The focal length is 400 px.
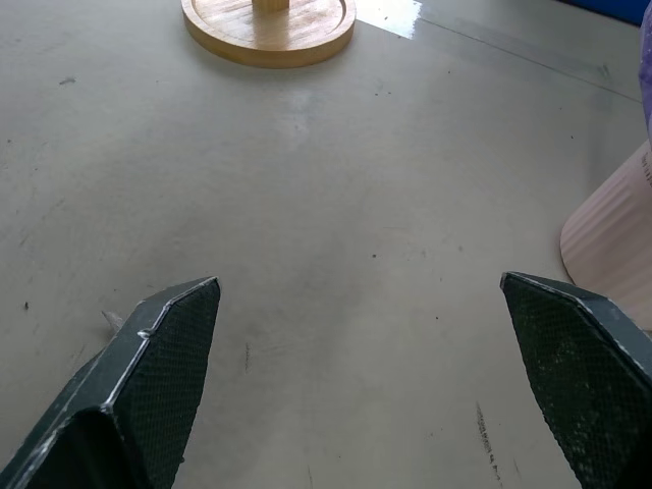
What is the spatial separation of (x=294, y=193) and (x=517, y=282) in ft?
0.414

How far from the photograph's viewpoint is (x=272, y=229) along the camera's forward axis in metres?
0.188

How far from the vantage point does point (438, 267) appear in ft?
0.603

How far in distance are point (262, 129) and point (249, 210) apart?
0.055 meters

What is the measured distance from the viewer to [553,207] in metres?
0.208

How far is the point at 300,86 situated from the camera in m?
0.243

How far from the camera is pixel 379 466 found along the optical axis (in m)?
0.139

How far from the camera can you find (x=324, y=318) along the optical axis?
167 mm

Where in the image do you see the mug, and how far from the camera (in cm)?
(611,246), 16.9 cm

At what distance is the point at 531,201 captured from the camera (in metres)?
0.209

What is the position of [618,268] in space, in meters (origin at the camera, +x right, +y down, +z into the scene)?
(0.128, 0.010, 0.171)

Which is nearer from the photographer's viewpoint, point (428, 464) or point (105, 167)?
point (428, 464)

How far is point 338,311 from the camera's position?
0.169 m

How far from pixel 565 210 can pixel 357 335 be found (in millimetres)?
133

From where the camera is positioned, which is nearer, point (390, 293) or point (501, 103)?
point (390, 293)

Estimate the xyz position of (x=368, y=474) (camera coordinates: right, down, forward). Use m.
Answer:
(0.016, 0.079, 0.137)

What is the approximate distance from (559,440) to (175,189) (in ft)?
0.585

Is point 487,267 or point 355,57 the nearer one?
point 487,267
